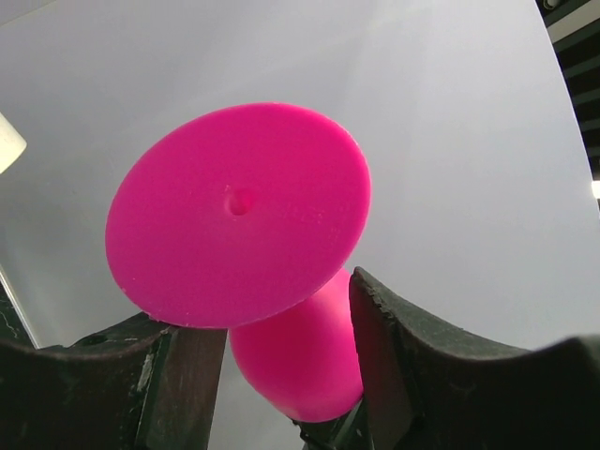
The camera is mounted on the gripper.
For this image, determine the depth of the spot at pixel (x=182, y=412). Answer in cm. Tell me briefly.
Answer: It's about 9 centimeters away.
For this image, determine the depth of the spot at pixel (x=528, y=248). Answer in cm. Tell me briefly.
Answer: It's about 59 centimeters away.
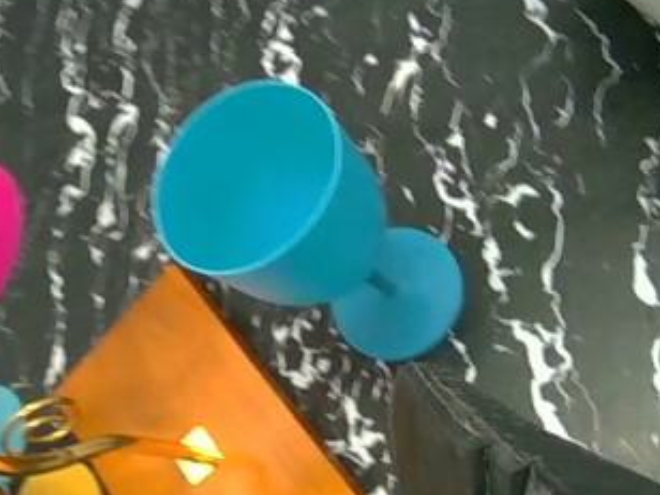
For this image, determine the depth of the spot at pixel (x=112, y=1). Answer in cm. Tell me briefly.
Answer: It's about 65 centimeters away.
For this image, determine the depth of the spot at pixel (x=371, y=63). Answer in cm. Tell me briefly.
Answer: It's about 52 centimeters away.
